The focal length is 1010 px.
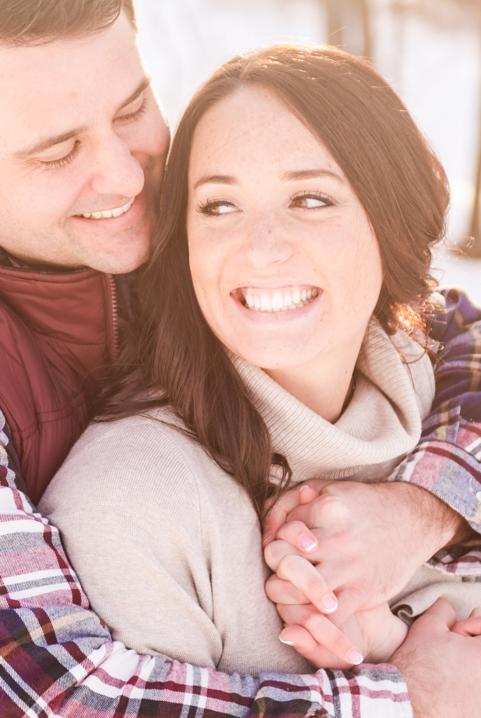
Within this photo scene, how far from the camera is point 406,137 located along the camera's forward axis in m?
1.68

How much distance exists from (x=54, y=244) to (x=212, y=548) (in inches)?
23.9

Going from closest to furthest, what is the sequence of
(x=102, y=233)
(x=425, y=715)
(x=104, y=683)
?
(x=104, y=683), (x=425, y=715), (x=102, y=233)

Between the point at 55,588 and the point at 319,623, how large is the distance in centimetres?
39

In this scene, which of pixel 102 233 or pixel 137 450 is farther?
pixel 102 233

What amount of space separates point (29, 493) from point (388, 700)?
59cm

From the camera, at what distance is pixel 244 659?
1.48 meters

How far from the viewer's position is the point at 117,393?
1.66 meters

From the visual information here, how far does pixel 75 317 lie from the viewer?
5.61 ft

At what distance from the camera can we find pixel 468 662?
1.53m

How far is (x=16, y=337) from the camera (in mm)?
1529

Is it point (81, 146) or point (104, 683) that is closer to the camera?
point (104, 683)

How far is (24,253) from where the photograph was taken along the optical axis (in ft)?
5.69

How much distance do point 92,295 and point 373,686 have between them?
79 cm

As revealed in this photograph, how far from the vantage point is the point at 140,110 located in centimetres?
180

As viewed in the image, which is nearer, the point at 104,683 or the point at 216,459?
the point at 104,683

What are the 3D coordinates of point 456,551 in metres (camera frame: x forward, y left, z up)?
(1.79, -0.37, -0.33)

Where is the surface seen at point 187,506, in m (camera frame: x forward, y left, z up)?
(1.43, 0.08, -0.21)

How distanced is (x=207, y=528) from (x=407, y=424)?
533 millimetres

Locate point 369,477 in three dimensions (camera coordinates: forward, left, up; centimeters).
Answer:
(179, -22, -21)

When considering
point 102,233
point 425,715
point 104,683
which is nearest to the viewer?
point 104,683

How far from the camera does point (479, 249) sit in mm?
11068

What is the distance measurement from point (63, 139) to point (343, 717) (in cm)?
101
